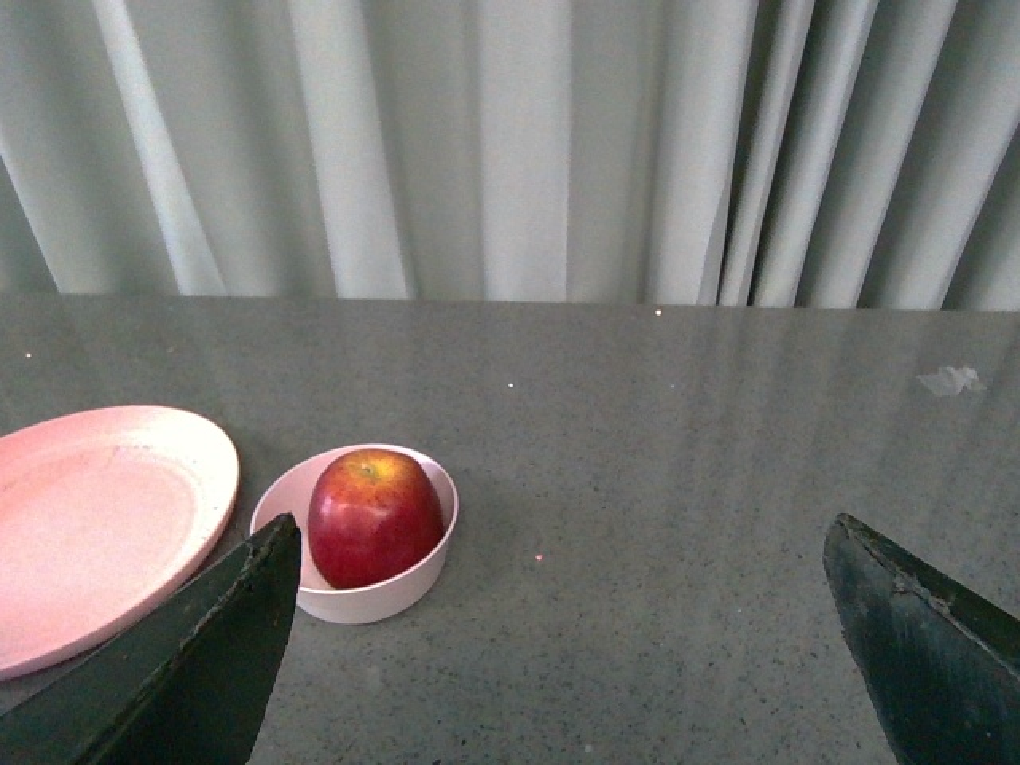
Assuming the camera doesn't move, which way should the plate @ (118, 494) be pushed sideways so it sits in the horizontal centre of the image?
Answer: right
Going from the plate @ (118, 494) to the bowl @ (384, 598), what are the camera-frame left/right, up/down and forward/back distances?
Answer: right 21.2 cm, down 4.0 cm, back 10.3 cm
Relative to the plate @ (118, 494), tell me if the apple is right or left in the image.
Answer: right
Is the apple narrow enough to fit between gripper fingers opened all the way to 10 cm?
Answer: yes
